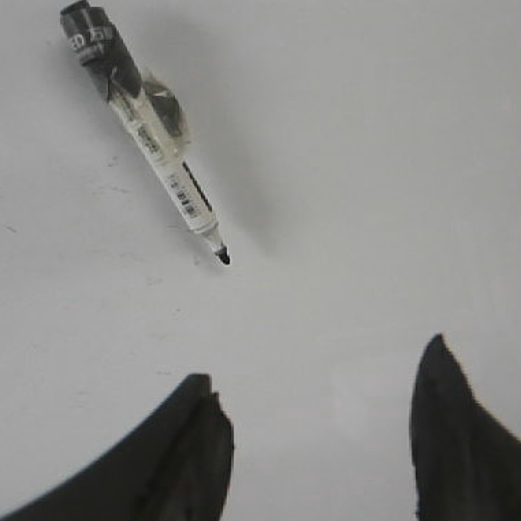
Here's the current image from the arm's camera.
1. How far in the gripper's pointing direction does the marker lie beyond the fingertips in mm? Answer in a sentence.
Only counting the approach direction, the marker is forward of the fingertip plane by 211 mm.
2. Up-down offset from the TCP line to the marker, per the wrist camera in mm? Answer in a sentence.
The up/down move of the end effector in its own frame that lines it up with the marker is 33 mm up.
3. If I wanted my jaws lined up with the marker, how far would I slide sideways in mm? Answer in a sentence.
The lateral shift required before the jaws line up with the marker is 74 mm left.
